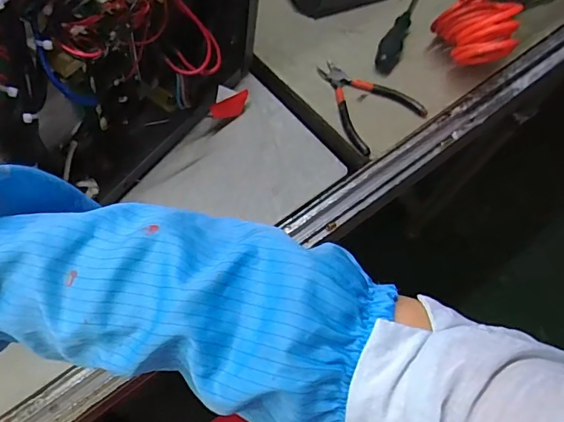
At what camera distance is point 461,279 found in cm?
172.8

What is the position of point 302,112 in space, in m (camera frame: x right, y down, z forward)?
(0.025, -0.132, 0.649)

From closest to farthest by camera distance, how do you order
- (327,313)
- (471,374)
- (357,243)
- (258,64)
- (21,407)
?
(471,374), (327,313), (21,407), (258,64), (357,243)

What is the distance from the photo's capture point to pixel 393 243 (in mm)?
1745

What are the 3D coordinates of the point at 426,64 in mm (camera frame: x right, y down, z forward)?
(204, -209, 716)

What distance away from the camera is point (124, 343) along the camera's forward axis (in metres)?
0.216

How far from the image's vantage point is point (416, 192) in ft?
5.087

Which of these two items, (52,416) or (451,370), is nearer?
(451,370)

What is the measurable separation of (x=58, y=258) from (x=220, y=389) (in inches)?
3.90

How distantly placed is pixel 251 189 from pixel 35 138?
25.2 centimetres

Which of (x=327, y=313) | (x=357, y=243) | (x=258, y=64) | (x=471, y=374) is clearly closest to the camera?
(x=471, y=374)

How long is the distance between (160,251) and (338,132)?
45.0 centimetres

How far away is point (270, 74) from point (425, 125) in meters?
0.225

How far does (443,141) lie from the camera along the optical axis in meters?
0.675

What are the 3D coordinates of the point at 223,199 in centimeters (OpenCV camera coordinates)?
(-7.3, -1.4, 56.7)

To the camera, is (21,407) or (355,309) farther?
(21,407)

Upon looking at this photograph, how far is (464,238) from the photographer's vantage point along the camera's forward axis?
1.643 m

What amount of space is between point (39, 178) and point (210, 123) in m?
0.363

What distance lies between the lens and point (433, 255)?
1.730 metres

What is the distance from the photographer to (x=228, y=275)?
0.211 m

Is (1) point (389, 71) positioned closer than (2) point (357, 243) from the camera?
Yes

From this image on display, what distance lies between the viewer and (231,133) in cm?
60.9

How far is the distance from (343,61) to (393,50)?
2.86 inches
